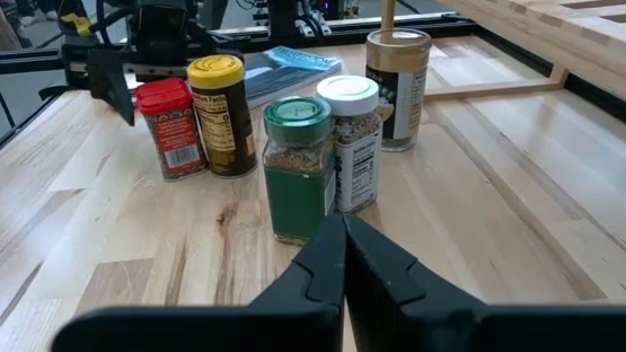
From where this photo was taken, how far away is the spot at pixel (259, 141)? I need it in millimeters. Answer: 413 mm
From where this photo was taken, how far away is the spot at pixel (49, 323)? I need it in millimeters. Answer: 238 mm
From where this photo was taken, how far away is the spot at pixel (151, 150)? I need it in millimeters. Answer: 409 mm
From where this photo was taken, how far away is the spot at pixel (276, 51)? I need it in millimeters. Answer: 641 mm
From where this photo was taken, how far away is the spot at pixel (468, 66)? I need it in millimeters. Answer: 568 mm
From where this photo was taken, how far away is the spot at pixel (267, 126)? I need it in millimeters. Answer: 234 mm
